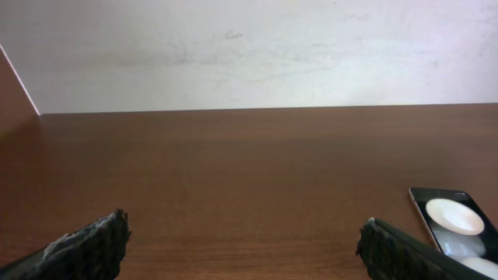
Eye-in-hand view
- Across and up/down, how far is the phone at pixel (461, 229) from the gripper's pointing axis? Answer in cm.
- 24.3 cm to the right / 14.5 cm down
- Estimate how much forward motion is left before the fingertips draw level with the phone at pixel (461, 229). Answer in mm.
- 142 mm
